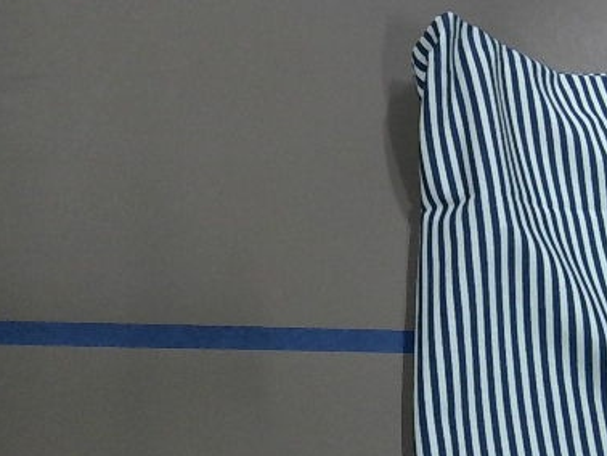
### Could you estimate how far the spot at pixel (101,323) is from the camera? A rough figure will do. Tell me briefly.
The camera is 321 millimetres from the spot at pixel (101,323).

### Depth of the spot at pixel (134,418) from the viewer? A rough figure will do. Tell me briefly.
It's 308 millimetres away.

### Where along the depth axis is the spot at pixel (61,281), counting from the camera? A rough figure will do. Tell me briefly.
327 millimetres from the camera.

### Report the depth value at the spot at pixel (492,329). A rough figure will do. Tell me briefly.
313 millimetres.

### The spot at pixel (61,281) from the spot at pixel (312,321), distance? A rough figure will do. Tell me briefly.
Straight line: 107 millimetres.

